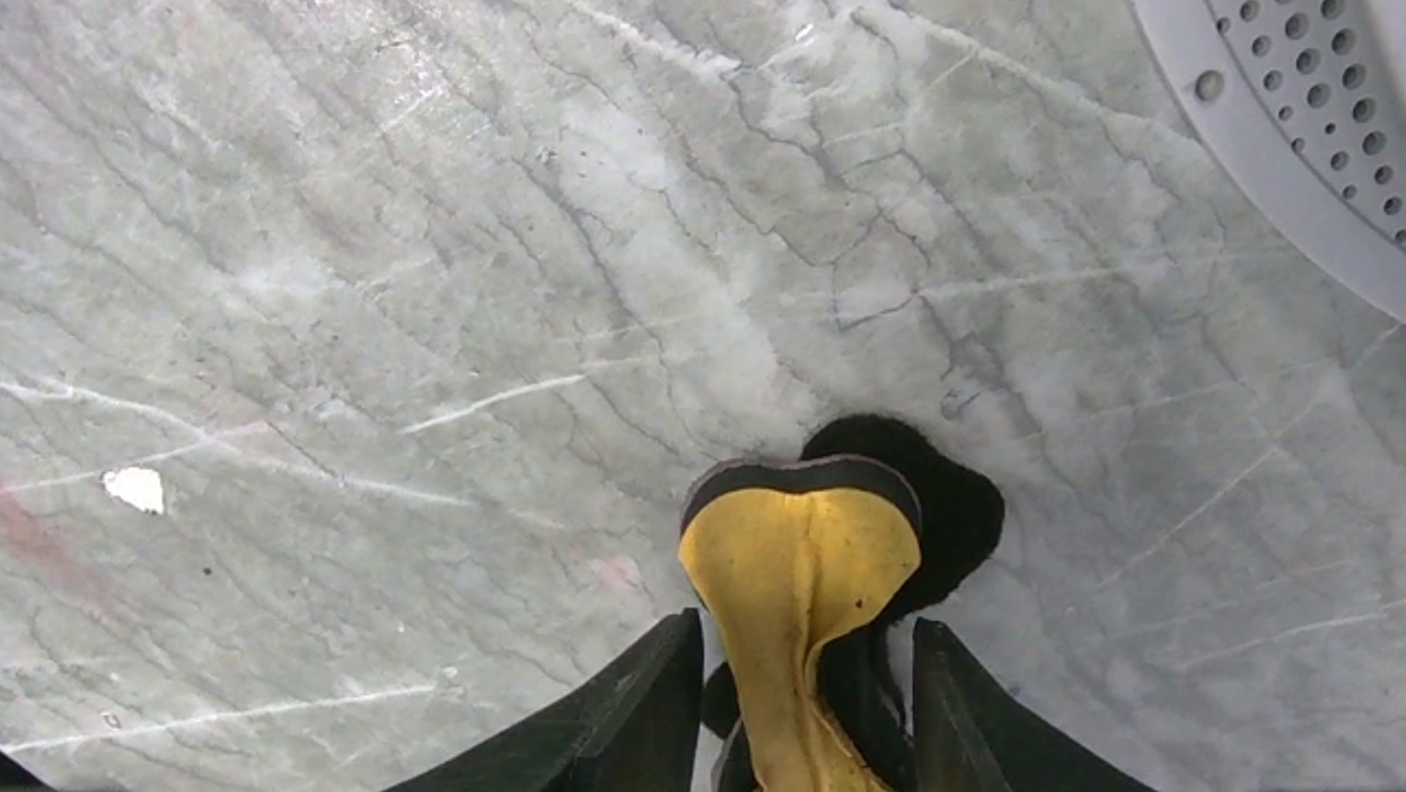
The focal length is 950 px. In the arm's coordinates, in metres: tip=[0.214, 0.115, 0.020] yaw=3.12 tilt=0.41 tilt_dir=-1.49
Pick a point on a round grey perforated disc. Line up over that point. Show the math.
Round grey perforated disc: pixel (1271, 62)
Where the gripper would land: (803, 639)
Error right in the picture ≈ 0.060 m
Error up in the picture ≈ 0.081 m
Picture right, in the arm's axes = (cos(yaw), sin(yaw)) = (cos(3.12), sin(3.12)) = (-1.000, 0.022)
Picture up, in the arm's axes = (-sin(yaw), cos(yaw)) = (-0.022, -1.000)
Move = error right × picture right + error up × picture up = 0.060 × (-1.000, 0.022) + 0.081 × (-0.022, -1.000) = (-0.062, -0.080) m
Target = tip + move = (0.214, 0.115) + (-0.062, -0.080) = (0.152, 0.035) m
Distance to move = √((-0.062)² + (-0.080)²) = 0.101 m
Lined up to begin with (within 0.02 m)? 0.101 ≥ 0.02, so no
